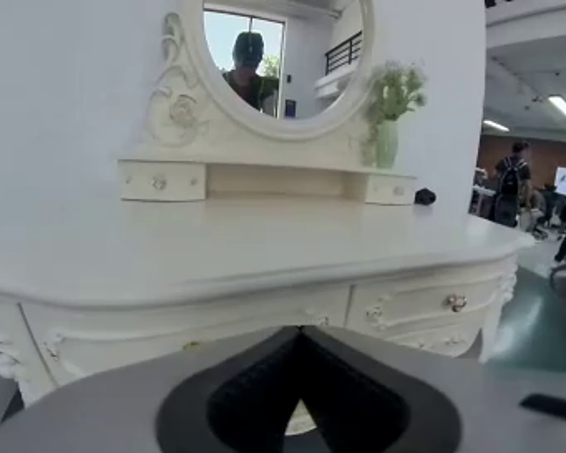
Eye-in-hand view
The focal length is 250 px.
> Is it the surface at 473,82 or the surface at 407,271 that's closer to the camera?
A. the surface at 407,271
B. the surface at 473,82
A
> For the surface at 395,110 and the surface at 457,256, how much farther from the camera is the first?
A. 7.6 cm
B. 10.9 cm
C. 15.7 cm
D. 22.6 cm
D
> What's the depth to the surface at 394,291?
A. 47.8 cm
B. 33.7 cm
B
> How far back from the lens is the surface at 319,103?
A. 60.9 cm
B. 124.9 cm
A
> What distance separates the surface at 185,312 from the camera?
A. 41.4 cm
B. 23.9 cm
B
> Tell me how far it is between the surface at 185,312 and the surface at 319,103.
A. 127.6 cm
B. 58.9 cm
B
